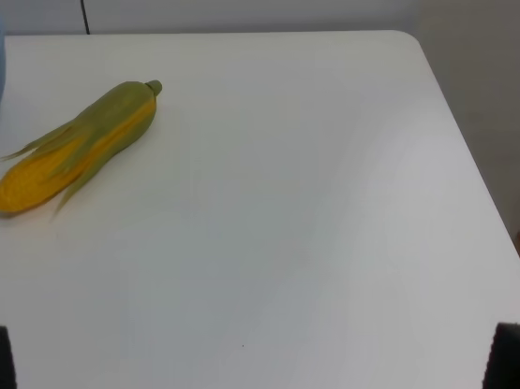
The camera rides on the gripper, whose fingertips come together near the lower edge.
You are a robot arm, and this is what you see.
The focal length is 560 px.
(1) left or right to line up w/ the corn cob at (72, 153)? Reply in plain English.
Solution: Aligning the TCP with the corn cob at (72, 153) requires a shift to the left.
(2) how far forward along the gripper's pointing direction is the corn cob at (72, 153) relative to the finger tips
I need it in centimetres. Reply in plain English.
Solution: Along the gripper's pointing direction, the corn cob at (72, 153) lies ahead of the fingertips by 36 cm.
